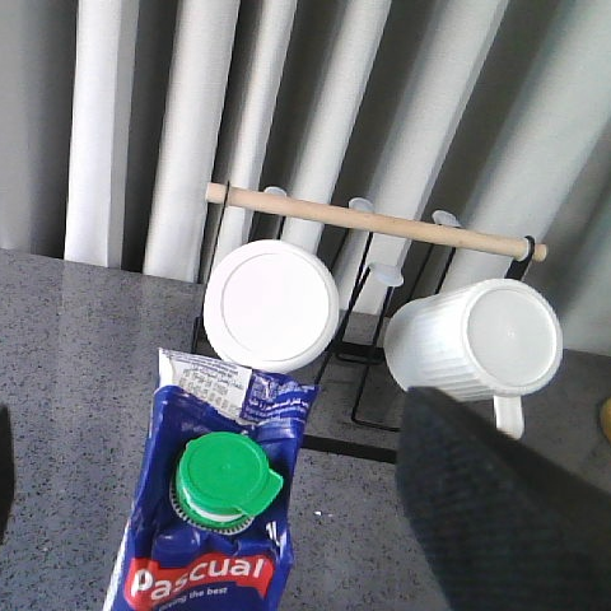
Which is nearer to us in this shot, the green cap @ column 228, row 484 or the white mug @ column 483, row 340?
green cap
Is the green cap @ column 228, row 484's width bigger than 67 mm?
No.
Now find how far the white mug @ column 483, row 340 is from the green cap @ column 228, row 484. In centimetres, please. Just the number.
25.0
